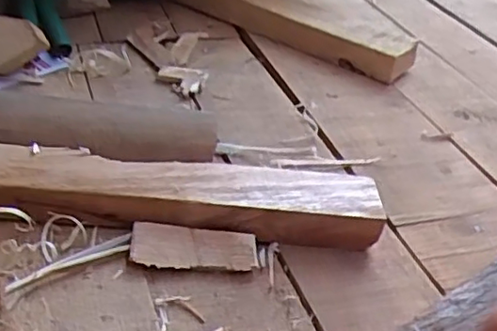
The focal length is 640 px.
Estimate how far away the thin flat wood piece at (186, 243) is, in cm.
41.0
